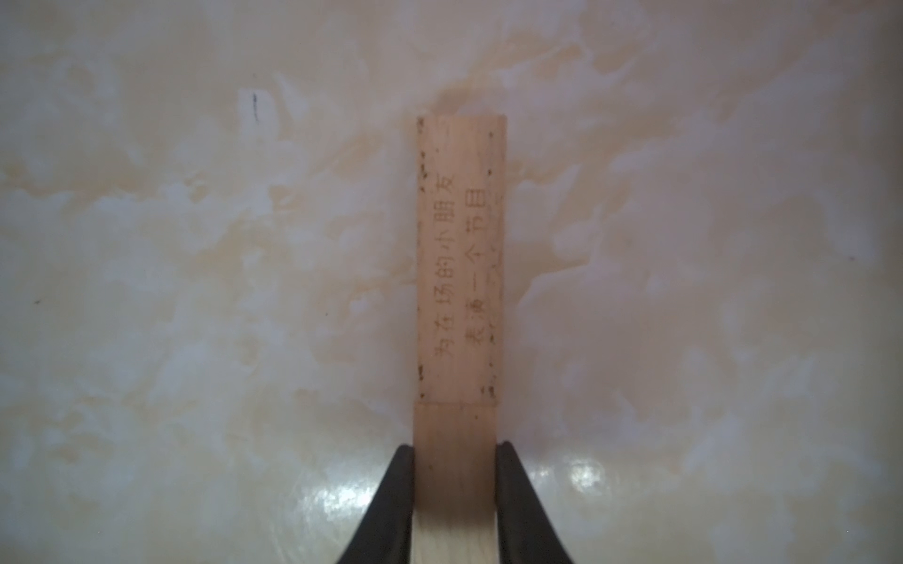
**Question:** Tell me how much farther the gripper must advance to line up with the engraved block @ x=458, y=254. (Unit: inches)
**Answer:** 0.7

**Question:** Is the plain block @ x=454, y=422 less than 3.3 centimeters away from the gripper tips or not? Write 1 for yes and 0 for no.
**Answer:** 1

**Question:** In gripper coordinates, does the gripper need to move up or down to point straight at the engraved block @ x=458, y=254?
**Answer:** up

